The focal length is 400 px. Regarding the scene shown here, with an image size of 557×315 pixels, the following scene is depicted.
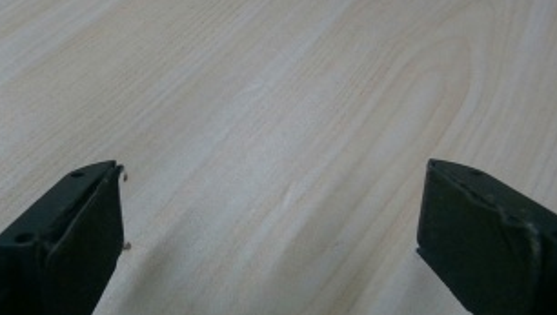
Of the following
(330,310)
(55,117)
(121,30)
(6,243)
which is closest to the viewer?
(6,243)

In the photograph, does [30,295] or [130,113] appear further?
[130,113]

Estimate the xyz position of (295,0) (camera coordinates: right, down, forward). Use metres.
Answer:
(0.007, -0.069, 0.174)

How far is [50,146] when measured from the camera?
12.8 centimetres

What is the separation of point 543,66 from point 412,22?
0.177ft

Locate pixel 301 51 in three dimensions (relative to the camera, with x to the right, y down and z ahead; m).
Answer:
(0.009, -0.042, 0.160)

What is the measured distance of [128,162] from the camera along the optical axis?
0.128 m

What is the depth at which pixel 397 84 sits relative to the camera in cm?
15.7

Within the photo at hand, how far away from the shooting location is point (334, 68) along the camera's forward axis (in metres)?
0.157

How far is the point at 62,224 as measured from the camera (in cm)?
6.6

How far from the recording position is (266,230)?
0.123 m

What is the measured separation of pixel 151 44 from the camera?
0.154 m

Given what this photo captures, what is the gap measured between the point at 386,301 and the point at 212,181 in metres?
0.063

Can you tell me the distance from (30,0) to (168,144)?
0.098 meters

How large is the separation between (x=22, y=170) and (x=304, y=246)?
0.095m

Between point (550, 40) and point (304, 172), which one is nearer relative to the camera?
point (304, 172)

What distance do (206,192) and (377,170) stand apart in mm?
58

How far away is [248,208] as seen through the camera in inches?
4.94

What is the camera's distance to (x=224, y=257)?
0.117m

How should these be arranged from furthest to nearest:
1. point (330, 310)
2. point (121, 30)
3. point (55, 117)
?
point (121, 30), point (55, 117), point (330, 310)

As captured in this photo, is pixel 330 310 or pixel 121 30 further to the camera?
pixel 121 30

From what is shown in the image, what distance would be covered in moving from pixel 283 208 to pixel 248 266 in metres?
0.022

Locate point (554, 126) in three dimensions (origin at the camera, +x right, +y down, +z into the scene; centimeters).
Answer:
(10.0, -1.1, 15.4)
